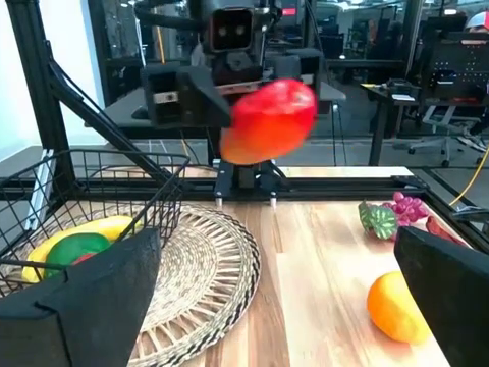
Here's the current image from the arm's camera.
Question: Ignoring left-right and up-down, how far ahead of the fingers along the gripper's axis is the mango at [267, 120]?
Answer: about 16.9 centimetres

